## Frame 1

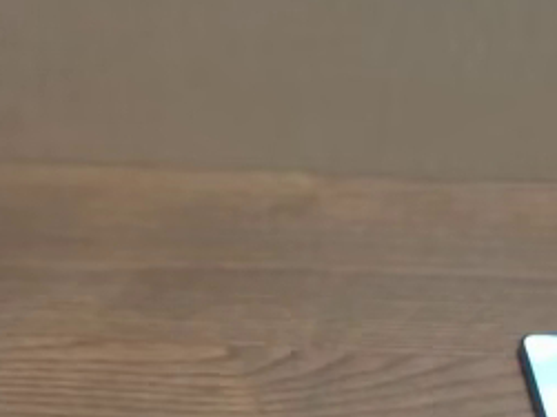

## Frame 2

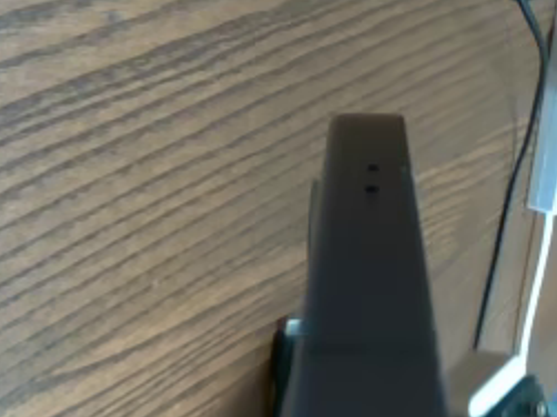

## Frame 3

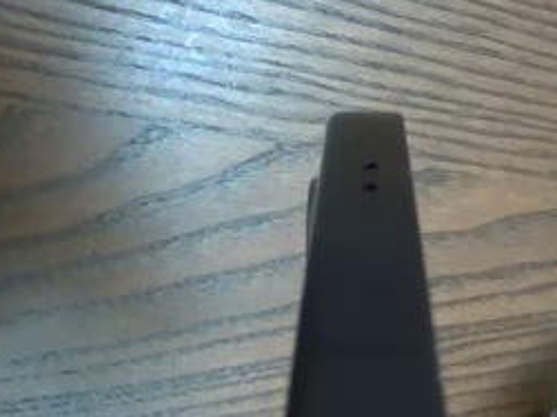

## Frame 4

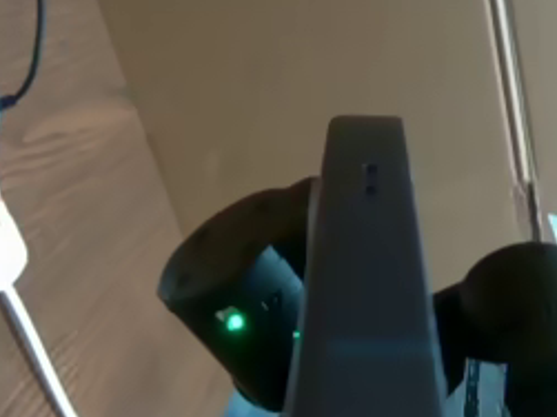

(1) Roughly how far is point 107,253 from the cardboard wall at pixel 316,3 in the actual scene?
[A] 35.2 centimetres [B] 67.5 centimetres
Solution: A
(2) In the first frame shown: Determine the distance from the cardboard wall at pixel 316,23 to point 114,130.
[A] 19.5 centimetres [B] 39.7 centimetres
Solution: A
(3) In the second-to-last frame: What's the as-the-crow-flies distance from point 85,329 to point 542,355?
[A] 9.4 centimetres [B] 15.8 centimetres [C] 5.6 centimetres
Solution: B
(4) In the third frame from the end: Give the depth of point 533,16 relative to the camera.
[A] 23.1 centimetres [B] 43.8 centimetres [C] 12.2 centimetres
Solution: B
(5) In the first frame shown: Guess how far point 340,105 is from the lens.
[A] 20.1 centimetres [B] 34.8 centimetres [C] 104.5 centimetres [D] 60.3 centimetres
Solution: D
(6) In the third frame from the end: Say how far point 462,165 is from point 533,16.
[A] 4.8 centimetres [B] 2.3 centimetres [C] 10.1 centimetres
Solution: C
